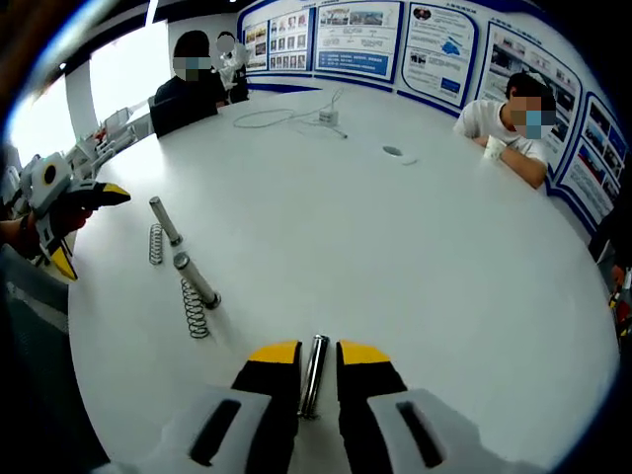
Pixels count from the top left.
<question>Is pixel x=322, y=67 less than 3900 mm away from where the picture was taken? (Y/N)</question>
<answer>Y</answer>
<question>Work out how far pixel x=408, y=115 is from the camera's viewpoint. [mm] No need to be exact.</question>
<answer>642</answer>
<question>Distance of pixel x=273, y=244 from the lens in mm? No need to be exact.</question>
<answer>191</answer>
<question>Find the distance between pixel x=473, y=244 and the camera. [mm] No need to be exact.</question>
<answer>208</answer>
